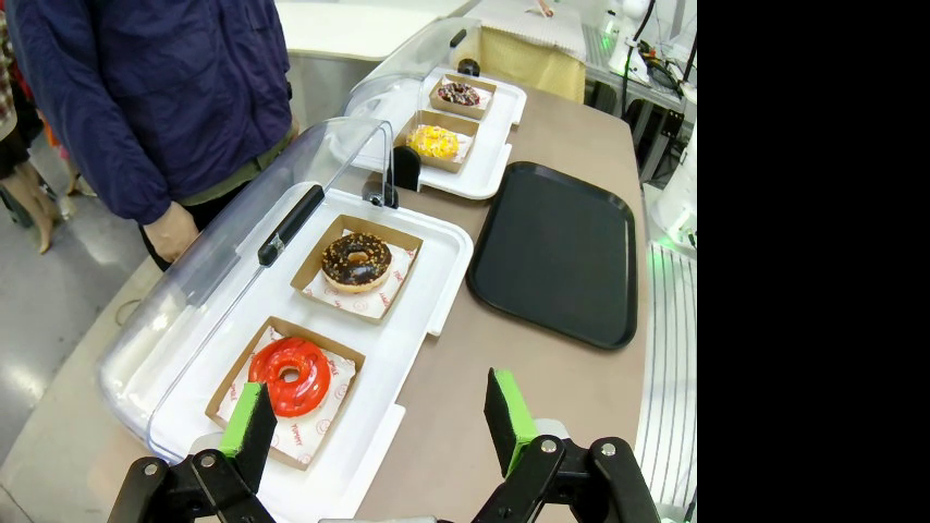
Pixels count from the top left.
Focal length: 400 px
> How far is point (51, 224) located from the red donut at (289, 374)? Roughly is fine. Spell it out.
Two hundred thirty-six centimetres
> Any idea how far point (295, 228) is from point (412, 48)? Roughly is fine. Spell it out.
Forty-seven centimetres
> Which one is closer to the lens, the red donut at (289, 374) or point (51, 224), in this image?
The red donut at (289, 374)
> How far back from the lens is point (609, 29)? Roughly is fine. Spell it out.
One hundred sixty-one centimetres
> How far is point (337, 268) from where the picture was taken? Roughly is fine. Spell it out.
Fifty-one centimetres
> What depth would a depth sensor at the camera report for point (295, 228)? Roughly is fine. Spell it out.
Thirty-three centimetres
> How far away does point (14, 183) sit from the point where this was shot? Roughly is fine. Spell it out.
One hundred sixty-two centimetres
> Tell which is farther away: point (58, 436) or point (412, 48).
Point (58, 436)
